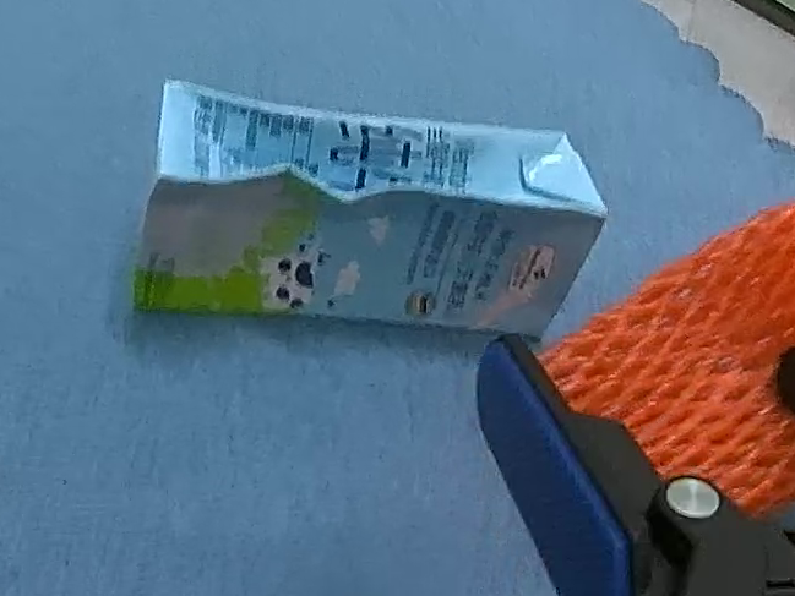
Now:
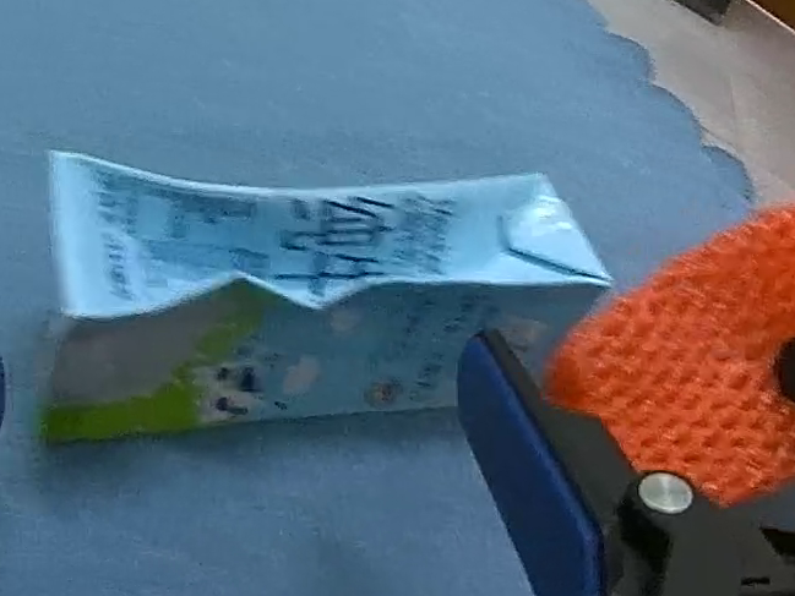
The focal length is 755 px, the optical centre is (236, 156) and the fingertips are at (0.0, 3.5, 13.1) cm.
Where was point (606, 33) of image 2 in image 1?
[679, 40]
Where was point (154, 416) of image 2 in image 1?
[228, 295]
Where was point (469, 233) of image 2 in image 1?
[490, 168]
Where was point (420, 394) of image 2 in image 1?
[452, 312]
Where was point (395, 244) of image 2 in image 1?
[423, 168]
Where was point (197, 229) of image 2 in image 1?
[265, 139]
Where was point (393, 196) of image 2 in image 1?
[424, 128]
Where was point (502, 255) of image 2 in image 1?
[518, 189]
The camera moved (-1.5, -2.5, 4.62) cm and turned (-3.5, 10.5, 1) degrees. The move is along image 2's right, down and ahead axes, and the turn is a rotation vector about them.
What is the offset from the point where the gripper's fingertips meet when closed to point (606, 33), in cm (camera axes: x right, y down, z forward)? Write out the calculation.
In image 1: (679, 40)
Lens distortion: too large to triangulate
Depth ≈ 31.6 cm
Right of the camera ≈ 17.2 cm
Down from the camera ≈ -5.7 cm
From the fingertips = (right, down, depth) - fingertips = (17.2, -5.7, 31.6) - (0.0, 3.5, 13.1) = (17.2, -9.2, 18.5) cm
Between the fingers? no
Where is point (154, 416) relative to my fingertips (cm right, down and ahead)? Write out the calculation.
In image 1: (228, 295)
Lens distortion: small
With the camera's turn undone = (228, 295) rotated by (3.5, -10.5, -1) degrees = (91, 251)
Parallax in y = 251 - 416 = -165 px
Pixels from centre = 251 - 156 = 95 px
Depth = (focal length × move down - pixels from centre × move ahead) / parallax = (755 × (-2.5) - 95 × 4.62) / (-165) = (-1887.5 - 438.9) / (-165) = -2326.4 / (-165) = 14.1 cm
Right of the camera ≈ -1.6 cm
Down from the camera ≈ 5.1 cm
From the fingertips = (right, down, depth) - fingertips = (-1.6, 5.1, 14.1) - (0.0, 3.5, 13.1) = (-1.6, 1.6, 1.0) cm
Between the fingers? no
